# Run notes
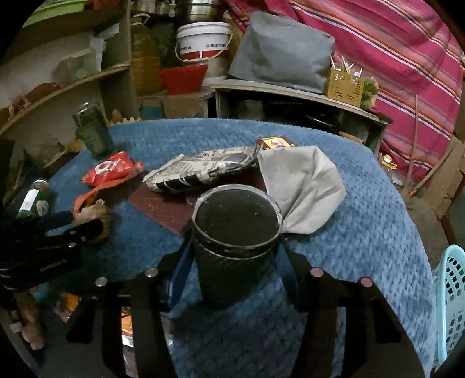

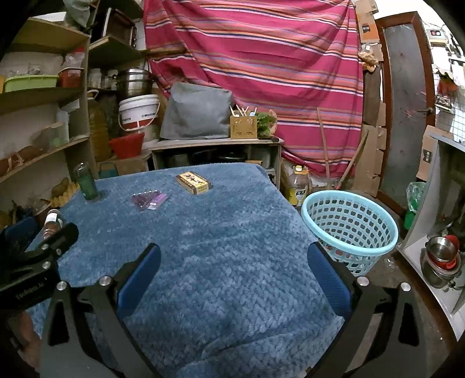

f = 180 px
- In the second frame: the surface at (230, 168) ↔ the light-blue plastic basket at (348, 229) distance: 44.7 cm.
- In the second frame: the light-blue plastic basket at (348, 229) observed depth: 45.0 cm.
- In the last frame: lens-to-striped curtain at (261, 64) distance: 109.3 cm.
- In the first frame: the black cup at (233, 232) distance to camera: 9.7 cm.
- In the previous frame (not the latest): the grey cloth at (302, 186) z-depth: 14.0 cm.
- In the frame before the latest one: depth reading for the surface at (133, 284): 6.3 cm.
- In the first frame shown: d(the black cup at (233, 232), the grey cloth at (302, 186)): 7.6 cm.
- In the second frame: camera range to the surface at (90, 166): 78.8 cm.
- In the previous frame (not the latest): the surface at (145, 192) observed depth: 19.1 cm.
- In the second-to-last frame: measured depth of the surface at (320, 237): 17.2 cm.
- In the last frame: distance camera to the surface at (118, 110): 100.2 cm.
